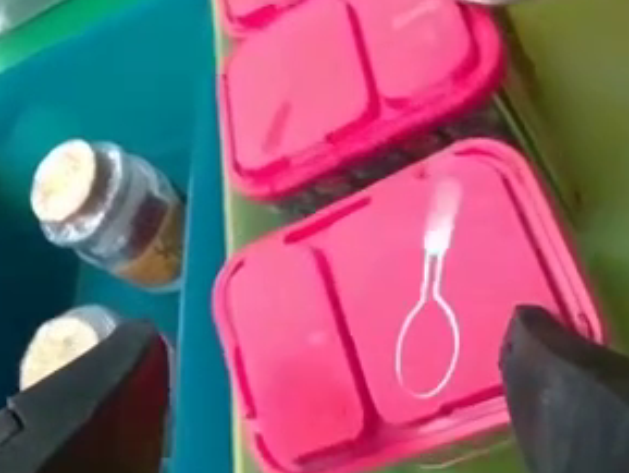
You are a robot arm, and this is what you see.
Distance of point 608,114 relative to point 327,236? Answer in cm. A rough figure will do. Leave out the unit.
11
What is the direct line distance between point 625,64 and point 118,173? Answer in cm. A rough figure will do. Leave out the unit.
16
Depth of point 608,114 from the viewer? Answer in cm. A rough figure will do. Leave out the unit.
20
